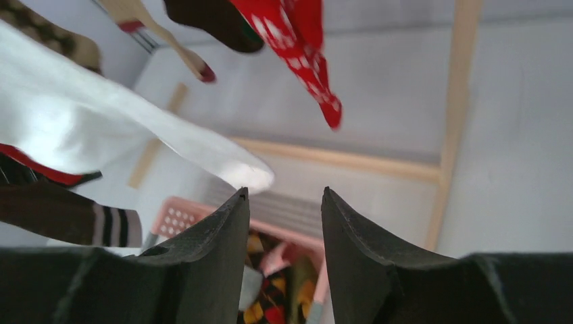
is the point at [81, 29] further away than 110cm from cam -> no
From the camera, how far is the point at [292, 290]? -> 36cm
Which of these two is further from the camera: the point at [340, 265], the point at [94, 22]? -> the point at [94, 22]
